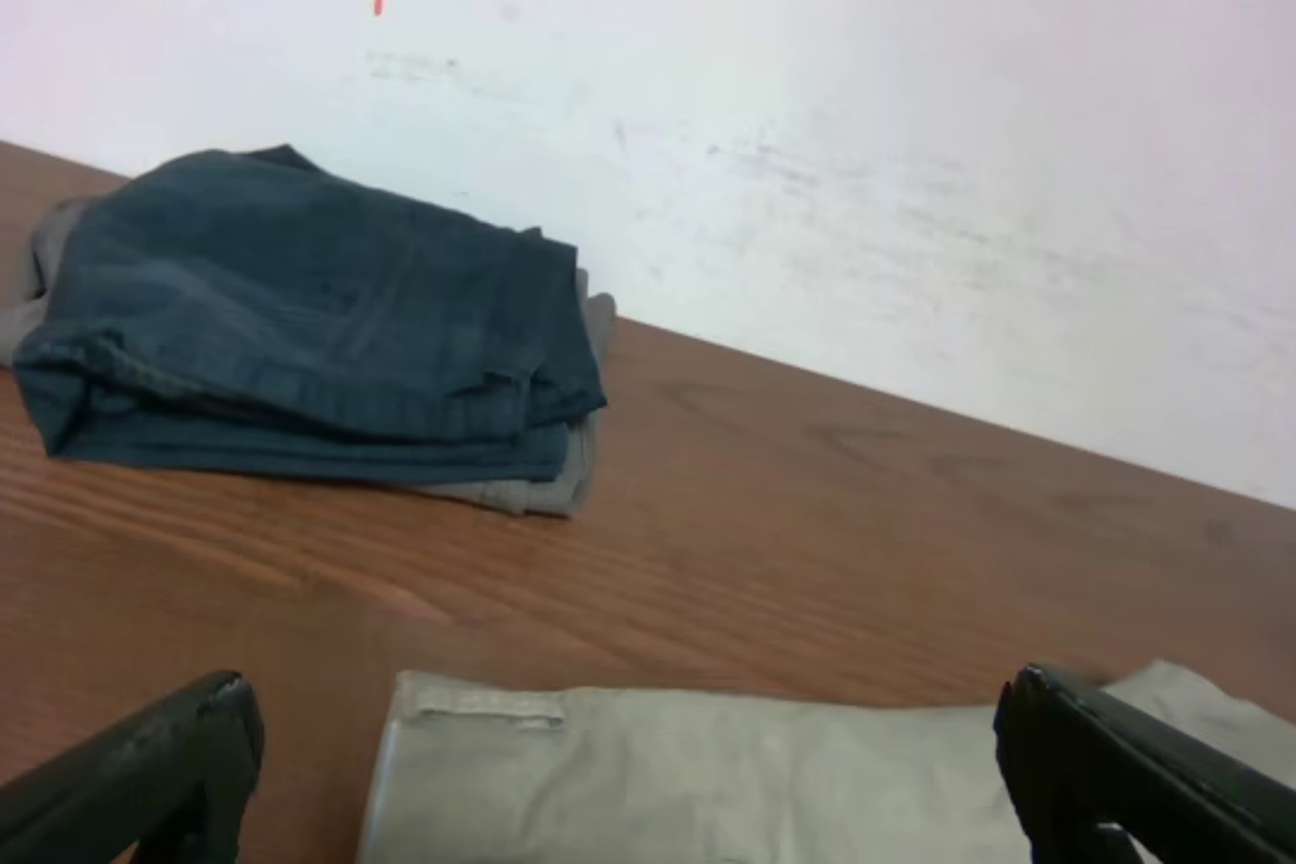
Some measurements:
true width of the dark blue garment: 25.7 cm
